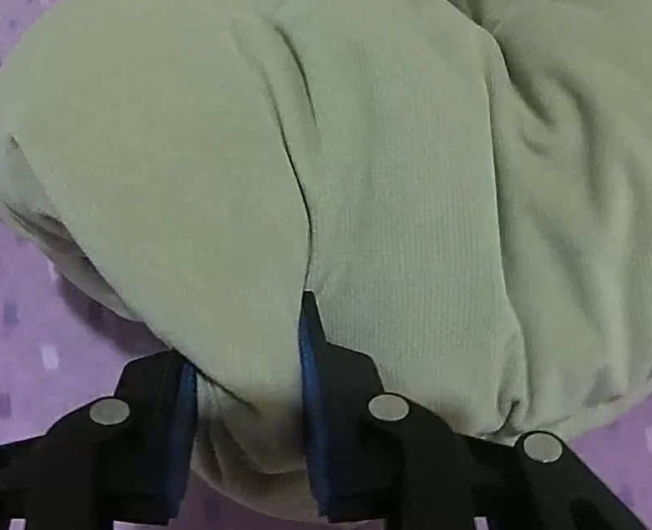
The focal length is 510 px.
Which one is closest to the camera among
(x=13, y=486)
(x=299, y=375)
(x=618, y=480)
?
(x=13, y=486)

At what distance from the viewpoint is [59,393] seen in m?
0.216

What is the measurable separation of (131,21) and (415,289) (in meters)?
0.100

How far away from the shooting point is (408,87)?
12.0cm

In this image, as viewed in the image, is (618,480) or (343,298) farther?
(618,480)

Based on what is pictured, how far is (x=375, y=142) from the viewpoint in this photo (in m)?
0.119

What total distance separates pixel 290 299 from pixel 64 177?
5.9cm

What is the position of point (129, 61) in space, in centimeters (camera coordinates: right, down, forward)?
(-4.8, -5.0, 11.3)

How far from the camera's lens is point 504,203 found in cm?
12.3

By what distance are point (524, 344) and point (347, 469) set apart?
0.067m

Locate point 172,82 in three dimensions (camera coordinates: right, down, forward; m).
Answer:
(-0.036, -0.043, 0.113)

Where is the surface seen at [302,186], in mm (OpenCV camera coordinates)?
(-5, -18, 117)

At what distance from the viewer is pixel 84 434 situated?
0.234 feet

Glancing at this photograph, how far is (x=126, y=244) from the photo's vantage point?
10.5 centimetres

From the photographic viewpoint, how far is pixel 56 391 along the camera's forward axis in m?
0.216

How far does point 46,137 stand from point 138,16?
41 millimetres

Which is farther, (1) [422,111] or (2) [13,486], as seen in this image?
(1) [422,111]

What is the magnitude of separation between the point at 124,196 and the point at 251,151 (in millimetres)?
31

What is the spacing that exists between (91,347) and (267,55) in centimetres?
17.7

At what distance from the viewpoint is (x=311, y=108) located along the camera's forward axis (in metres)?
0.118

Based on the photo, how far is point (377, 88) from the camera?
0.392 feet

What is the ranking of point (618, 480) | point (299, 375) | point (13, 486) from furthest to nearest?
point (618, 480) → point (299, 375) → point (13, 486)

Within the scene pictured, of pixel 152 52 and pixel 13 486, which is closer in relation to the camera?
pixel 13 486
